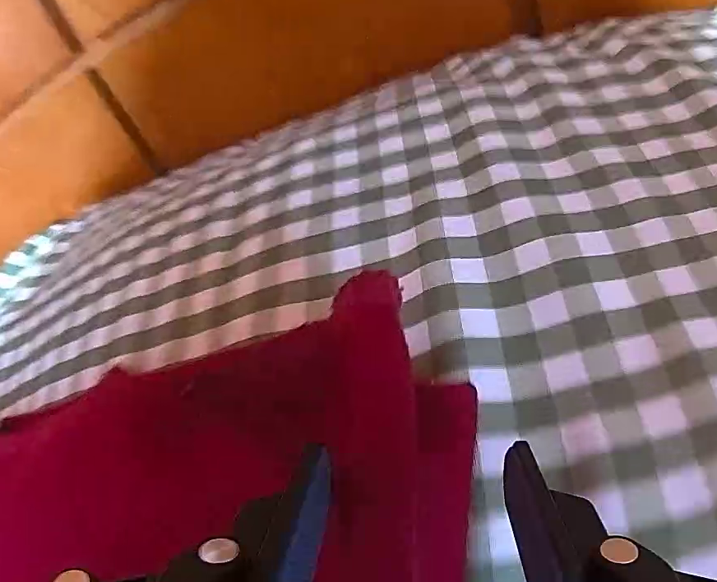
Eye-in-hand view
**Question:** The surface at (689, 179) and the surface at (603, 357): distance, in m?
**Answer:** about 0.112 m

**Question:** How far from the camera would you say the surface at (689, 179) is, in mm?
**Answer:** about 206 mm

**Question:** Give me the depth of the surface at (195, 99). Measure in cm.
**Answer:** about 43.3 cm

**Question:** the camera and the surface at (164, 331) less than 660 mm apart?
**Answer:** yes

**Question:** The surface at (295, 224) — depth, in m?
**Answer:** about 0.282 m

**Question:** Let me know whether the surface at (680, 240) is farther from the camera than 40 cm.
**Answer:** no

